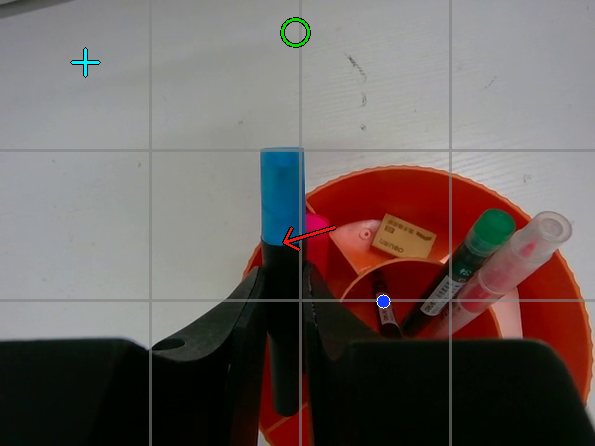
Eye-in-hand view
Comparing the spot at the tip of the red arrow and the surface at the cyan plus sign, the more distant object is the surface at the cyan plus sign.
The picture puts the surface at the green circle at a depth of 287 millimetres.
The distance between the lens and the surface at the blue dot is 188 millimetres.
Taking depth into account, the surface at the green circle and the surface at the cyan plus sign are 178 millimetres apart.
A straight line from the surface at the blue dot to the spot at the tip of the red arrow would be 87 millimetres long.
